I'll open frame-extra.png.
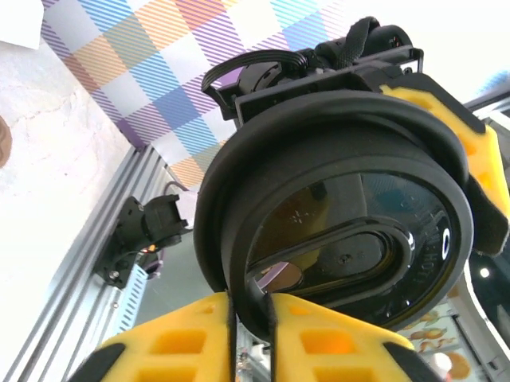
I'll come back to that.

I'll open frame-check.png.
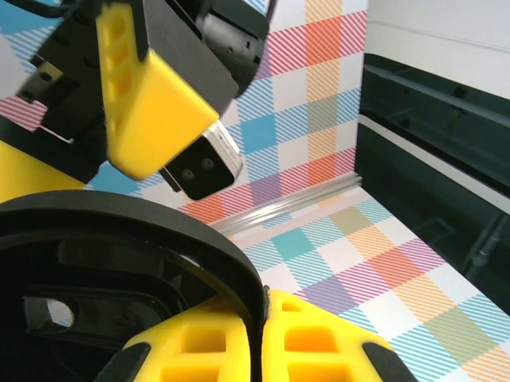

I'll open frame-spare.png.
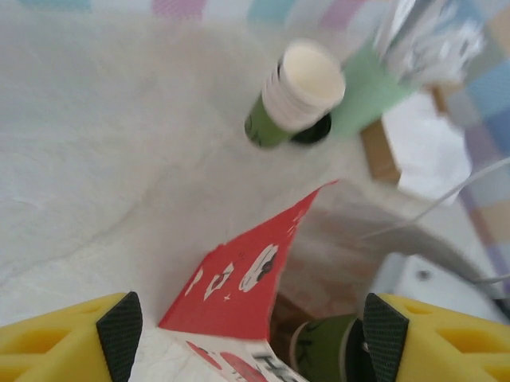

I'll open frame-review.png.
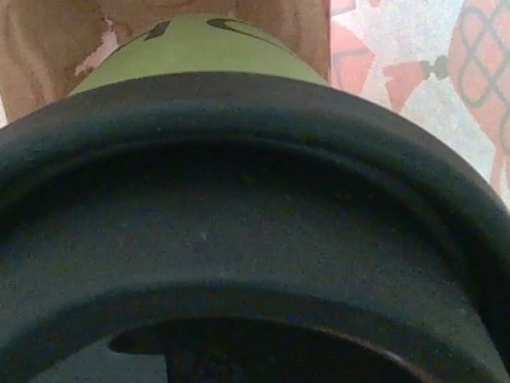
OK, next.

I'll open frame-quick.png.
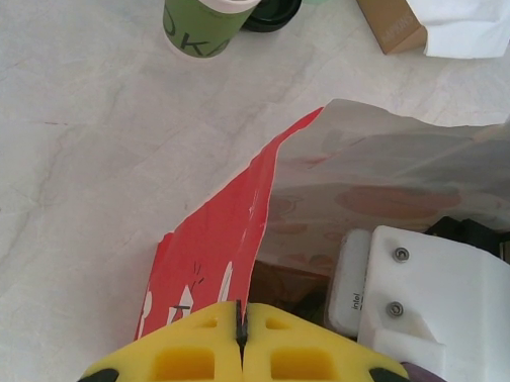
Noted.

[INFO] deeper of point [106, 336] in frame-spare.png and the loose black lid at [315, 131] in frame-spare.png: The loose black lid at [315, 131] in frame-spare.png
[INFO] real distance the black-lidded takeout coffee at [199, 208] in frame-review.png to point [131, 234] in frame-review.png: 0.7 cm
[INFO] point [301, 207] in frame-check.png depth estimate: 90.4 cm
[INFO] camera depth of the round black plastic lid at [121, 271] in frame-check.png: 8.2 cm
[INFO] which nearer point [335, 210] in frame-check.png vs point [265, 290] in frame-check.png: Point [265, 290] in frame-check.png
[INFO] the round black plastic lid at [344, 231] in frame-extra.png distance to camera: 8.8 cm
